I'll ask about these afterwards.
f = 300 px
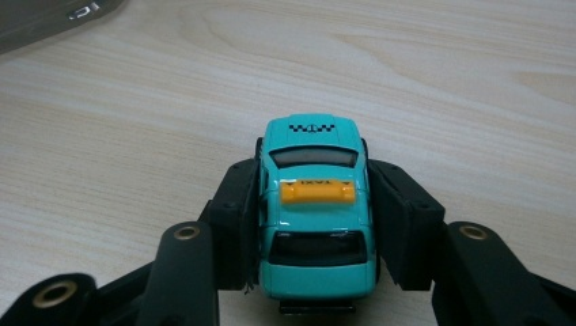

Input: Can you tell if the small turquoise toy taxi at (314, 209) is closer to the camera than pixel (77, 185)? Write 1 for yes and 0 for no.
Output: 1
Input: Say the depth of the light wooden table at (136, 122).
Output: 13.1 cm
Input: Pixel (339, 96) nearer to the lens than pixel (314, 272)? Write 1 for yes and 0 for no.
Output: 0
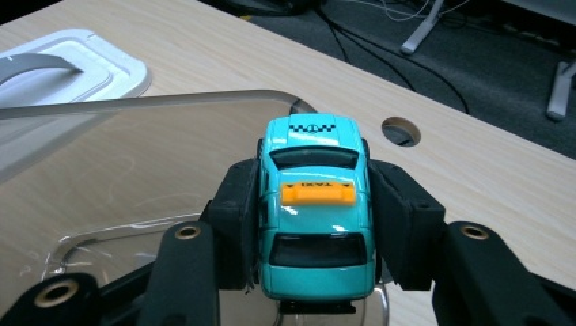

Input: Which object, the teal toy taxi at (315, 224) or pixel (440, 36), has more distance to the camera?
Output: pixel (440, 36)
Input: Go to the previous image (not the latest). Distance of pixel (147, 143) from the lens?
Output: 12.7 cm
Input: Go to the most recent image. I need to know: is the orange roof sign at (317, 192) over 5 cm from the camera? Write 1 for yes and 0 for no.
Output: 1
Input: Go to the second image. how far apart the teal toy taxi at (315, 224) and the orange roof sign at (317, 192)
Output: 0.9 cm
